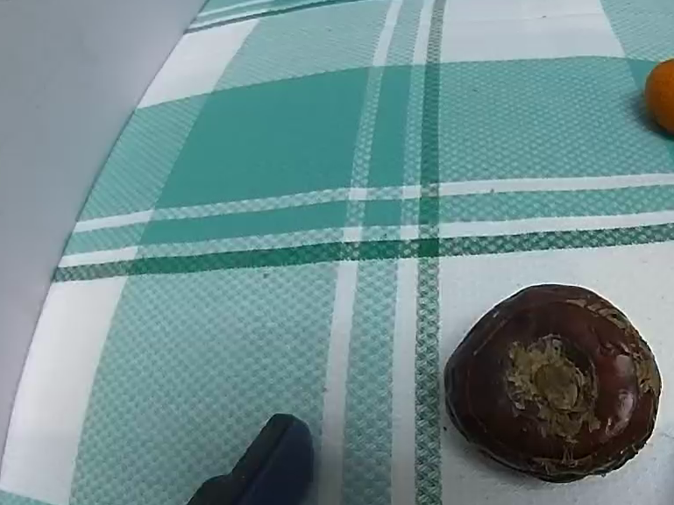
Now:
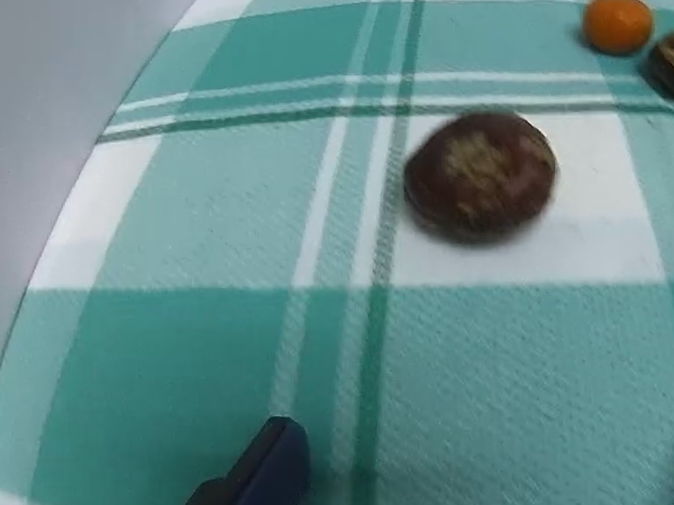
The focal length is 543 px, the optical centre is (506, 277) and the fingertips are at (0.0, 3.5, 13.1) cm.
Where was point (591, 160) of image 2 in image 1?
out of view
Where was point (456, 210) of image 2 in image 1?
[528, 462]
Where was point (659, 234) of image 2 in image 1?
out of view
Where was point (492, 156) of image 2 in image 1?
[575, 381]
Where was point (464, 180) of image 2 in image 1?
[537, 418]
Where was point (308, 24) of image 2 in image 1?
[298, 102]
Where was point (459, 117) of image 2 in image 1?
[520, 298]
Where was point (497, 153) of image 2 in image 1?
[582, 377]
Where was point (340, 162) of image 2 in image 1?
[354, 341]
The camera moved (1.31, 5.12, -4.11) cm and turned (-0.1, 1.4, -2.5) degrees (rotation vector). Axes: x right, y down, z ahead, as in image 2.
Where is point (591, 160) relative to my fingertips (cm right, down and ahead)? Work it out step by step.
Match in image 1: out of view, so can't triangulate
Depth ~ 17.5 cm
Right of the camera = (x - centre x) * depth / focal length = (591 - 506) * 17.5 / 543 = 2.7 cm
Down from the camera = (y - centre y) * depth / focal length = (160 - 277) * 17.5 / 543 = -3.8 cm
From the fingertips = (right, down, depth) - fingertips = (2.7, -3.8, 17.5) - (0.0, 3.5, 13.1) = (2.7, -7.3, 4.4) cm
Between the fingers? no
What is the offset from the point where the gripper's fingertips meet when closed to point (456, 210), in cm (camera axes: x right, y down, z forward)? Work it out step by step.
Match in image 1: (528, 462)
Lens distortion: small
Corrected for the turn = (528, 462) rotated by (0.1, -1.4, 2.5) degrees = (507, 461)
Shift in y = 461 - 210 = 251 px
Pixels from centre = 461 - 277 = 184 px
Depth = (focal length * move down - pixels from centre * move ahead) / shift = (543 * 5.12 - 184 * (-4.11)) / 251 = (2780.16 - (-756.24)) / 251 = 3536.4 / 251 = 14.1 cm
Right of the camera = (x - centre x) * depth / focal length = (456 - 506) * 14.1 / 543 = -1.3 cm
Down from the camera = (y - centre y) * depth / focal length = (210 - 277) * 14.1 / 543 = -1.7 cm
From the fingertips = (right, down, depth) - fingertips = (-1.3, -1.7, 14.1) - (0.0, 3.5, 13.1) = (-1.3, -5.2, 1.0) cm
Between the fingers? no
